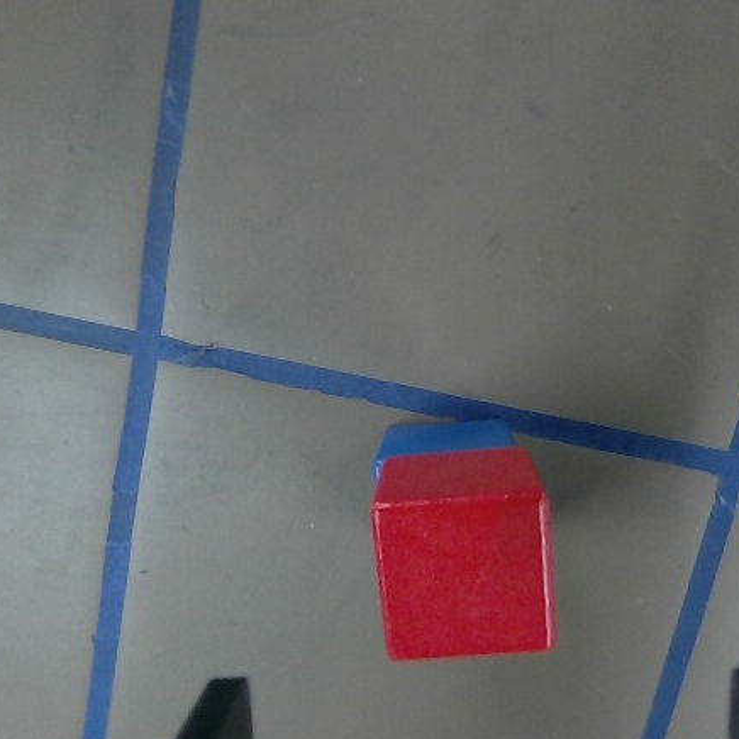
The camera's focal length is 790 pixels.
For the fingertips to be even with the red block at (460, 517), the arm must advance 6.2 centimetres.
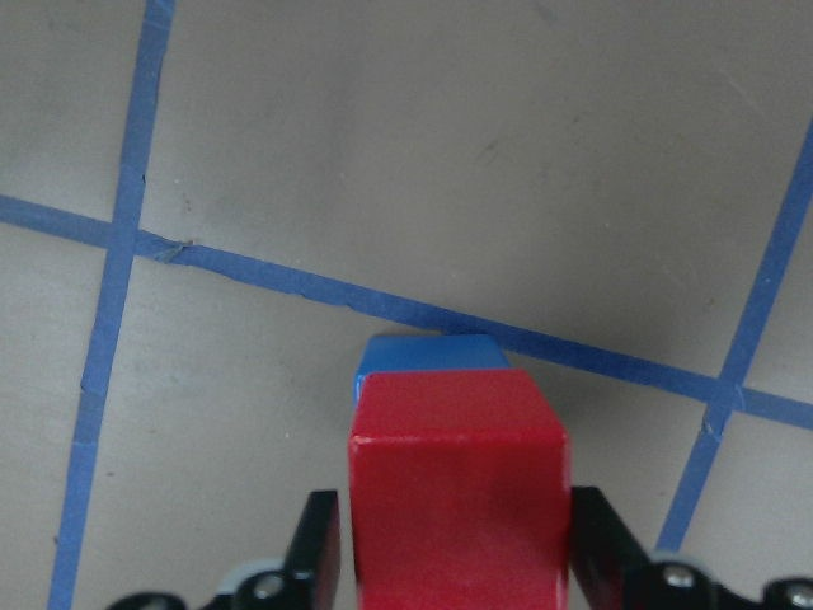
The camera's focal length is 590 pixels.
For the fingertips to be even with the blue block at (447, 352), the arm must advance 4.5 centimetres.
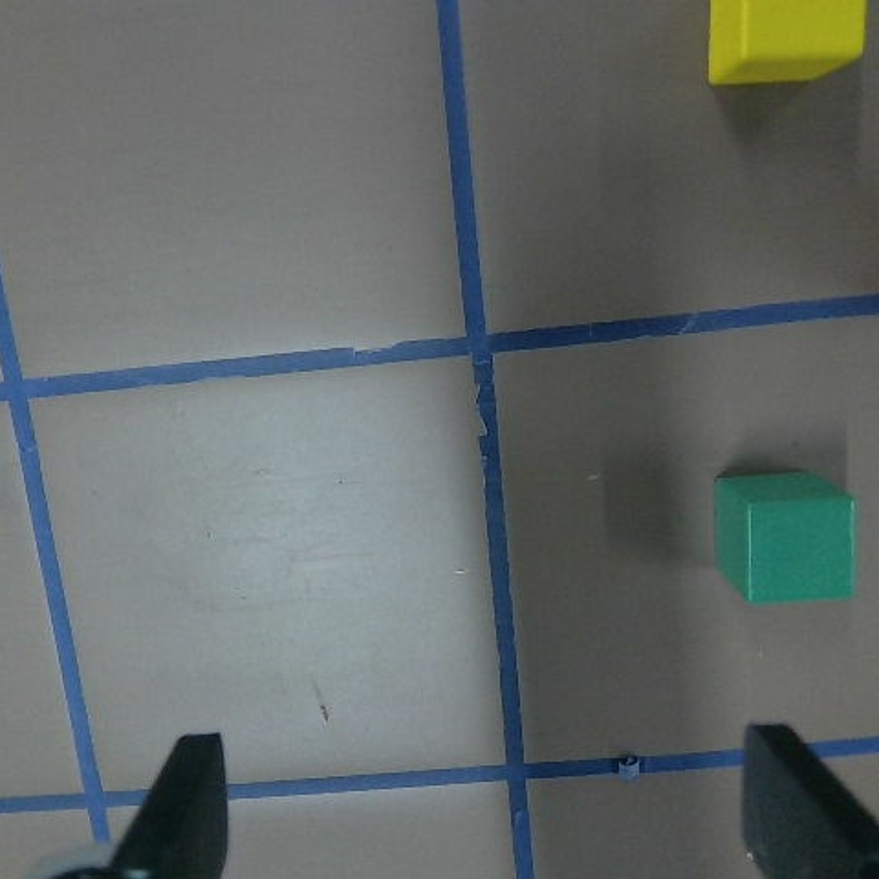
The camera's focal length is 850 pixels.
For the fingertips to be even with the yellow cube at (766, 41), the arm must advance 21.0 centimetres.
